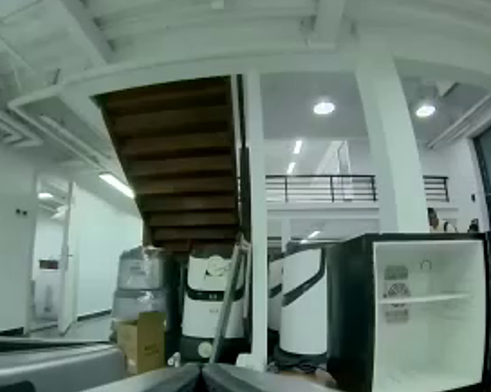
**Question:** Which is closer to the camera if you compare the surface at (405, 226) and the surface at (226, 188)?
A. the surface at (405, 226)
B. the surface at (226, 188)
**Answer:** A

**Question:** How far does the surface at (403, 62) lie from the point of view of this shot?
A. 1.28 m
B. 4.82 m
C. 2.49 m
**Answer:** C

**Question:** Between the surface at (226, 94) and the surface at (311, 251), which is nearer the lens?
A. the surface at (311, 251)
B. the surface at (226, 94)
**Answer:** A

